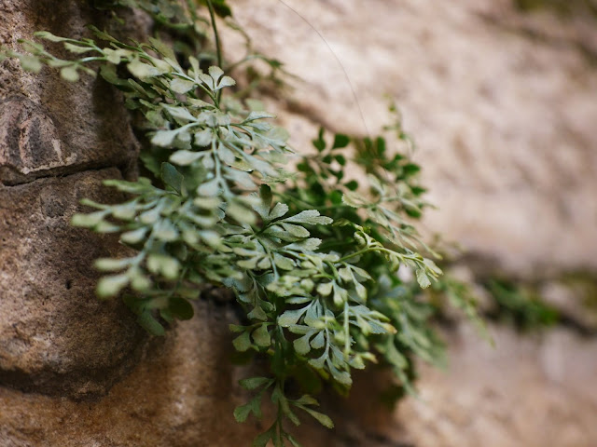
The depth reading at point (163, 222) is 5.5 in.
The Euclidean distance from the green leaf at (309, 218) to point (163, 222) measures 1.3 in.
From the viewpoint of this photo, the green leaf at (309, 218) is 6.1 in away.
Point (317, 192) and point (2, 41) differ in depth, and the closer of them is point (2, 41).
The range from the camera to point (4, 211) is 6.3 in.
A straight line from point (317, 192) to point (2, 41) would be 3.3 in long.
